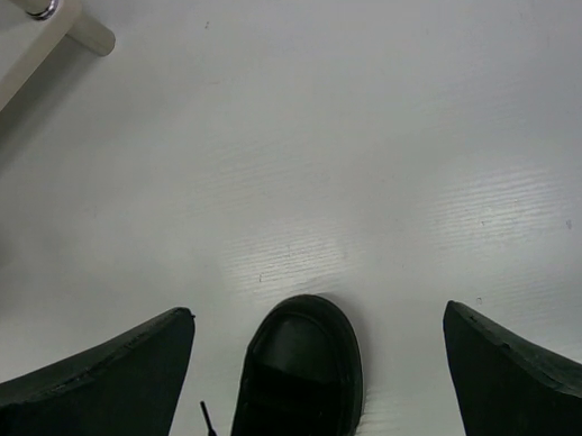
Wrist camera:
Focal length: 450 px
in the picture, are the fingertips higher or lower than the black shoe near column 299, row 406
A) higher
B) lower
A

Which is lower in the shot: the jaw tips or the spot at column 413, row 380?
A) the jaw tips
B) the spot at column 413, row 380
B

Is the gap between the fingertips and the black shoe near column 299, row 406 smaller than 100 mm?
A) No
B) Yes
A

